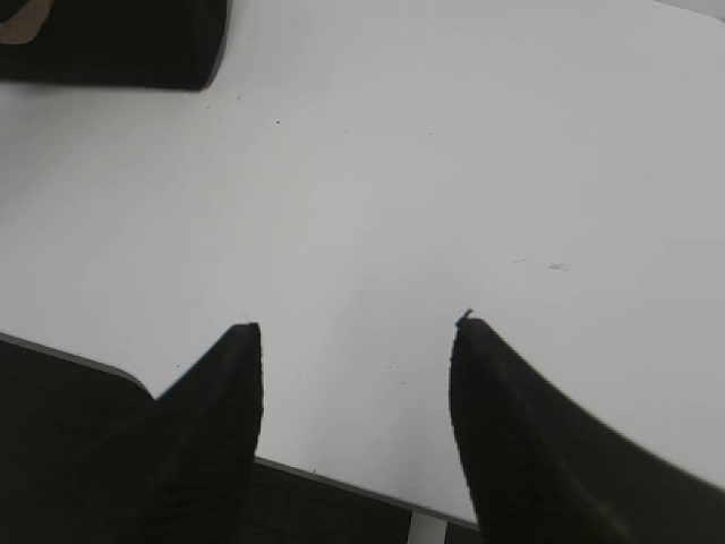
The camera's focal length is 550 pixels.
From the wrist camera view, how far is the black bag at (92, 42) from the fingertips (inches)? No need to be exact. about 15in
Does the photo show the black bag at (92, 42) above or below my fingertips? above
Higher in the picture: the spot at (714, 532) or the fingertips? the fingertips
